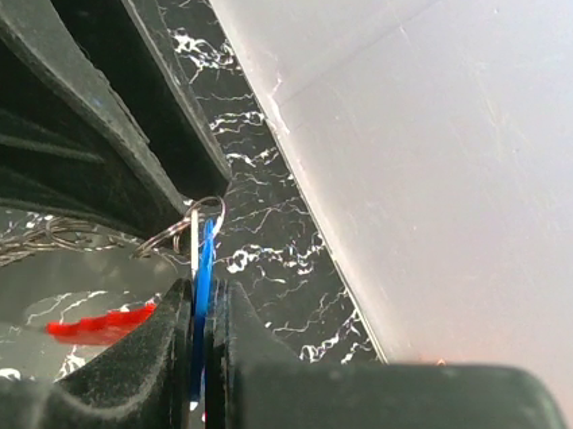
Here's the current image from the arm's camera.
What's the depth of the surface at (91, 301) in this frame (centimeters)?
52.3 centimeters

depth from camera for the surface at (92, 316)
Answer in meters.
0.519 meters

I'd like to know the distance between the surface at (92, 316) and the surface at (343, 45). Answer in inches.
19.7 inches

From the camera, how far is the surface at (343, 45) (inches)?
30.0 inches

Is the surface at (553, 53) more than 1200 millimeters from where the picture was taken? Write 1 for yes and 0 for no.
0

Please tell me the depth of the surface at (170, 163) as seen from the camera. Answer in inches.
6.5 inches

